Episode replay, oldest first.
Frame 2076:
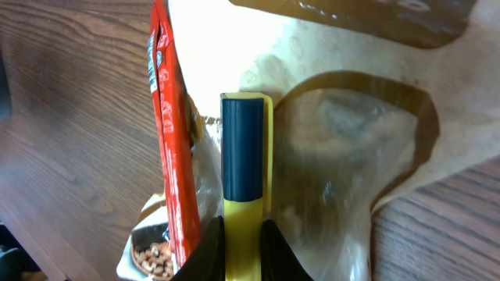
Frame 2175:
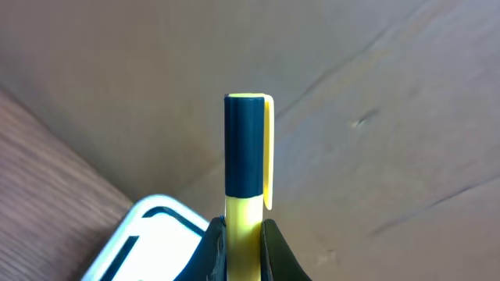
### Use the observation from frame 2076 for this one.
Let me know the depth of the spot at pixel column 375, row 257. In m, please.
0.11 metres

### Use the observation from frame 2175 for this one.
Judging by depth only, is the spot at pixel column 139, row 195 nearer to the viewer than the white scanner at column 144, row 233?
no

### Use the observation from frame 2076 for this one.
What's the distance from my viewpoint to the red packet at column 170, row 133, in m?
0.12 metres

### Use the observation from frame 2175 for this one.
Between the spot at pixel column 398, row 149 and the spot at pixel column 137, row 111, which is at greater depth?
the spot at pixel column 137, row 111

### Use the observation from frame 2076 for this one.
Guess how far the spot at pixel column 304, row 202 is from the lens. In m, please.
0.12 metres

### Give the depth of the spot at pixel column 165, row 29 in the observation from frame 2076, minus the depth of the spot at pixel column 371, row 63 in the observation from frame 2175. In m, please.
-0.05 metres

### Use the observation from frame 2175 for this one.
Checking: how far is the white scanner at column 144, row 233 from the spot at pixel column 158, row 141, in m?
0.10 metres

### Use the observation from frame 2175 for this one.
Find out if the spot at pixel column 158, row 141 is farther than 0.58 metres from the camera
no

